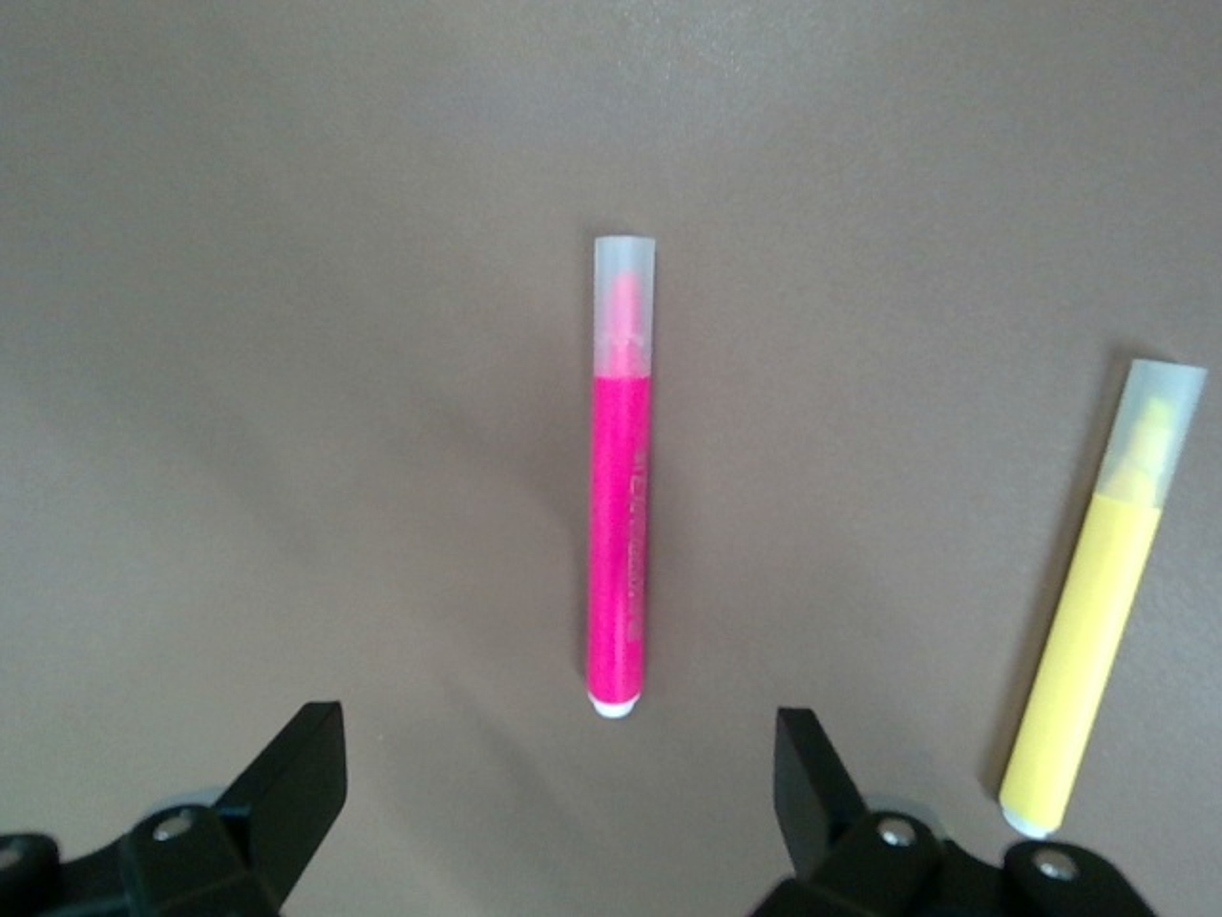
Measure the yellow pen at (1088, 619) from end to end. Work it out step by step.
Physical size: about 13.1 cm
Edge pixels: (1021, 831), (1170, 363)
Size in the image = sqrt((1170 - 1021)^2 + (831 - 363)^2) = 491 px
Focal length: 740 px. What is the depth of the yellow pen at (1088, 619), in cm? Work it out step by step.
Depth = focal length * physical size / size in the image = 740 * 13.1 / 491 = 19.7 cm
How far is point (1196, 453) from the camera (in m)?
0.186
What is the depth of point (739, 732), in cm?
21.7
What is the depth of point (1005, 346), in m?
0.187
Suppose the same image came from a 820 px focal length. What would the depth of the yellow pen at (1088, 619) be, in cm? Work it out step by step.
Depth = focal length * physical size / size in the image = 820 * 13.1 / 491 = 21.9 cm
